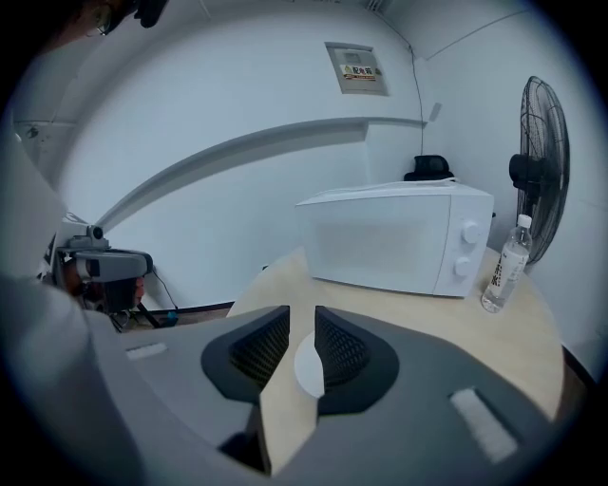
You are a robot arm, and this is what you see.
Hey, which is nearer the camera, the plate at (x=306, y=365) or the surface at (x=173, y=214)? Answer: The plate at (x=306, y=365) is nearer.
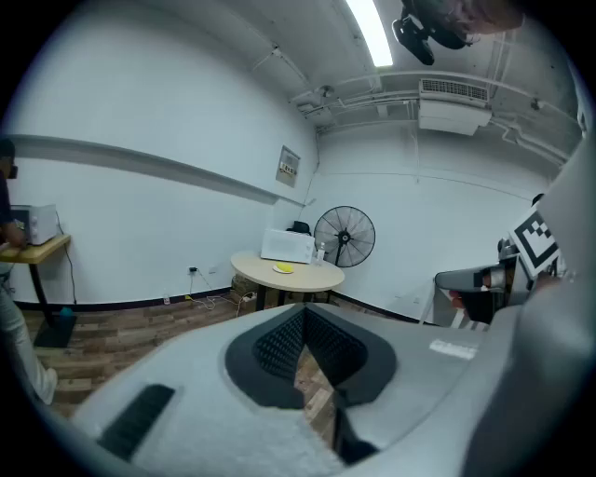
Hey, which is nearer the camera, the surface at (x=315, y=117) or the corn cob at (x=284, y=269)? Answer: The corn cob at (x=284, y=269) is nearer.
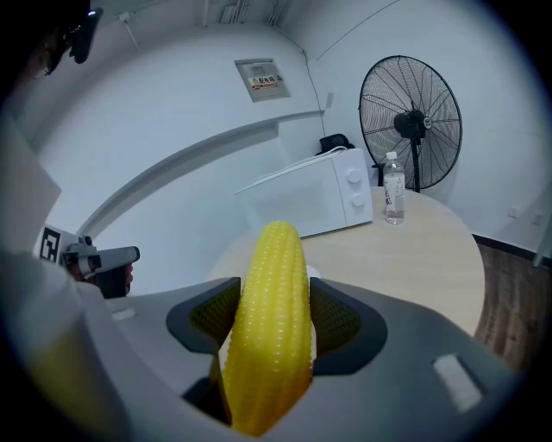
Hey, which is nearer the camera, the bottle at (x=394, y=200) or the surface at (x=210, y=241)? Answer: The bottle at (x=394, y=200) is nearer.
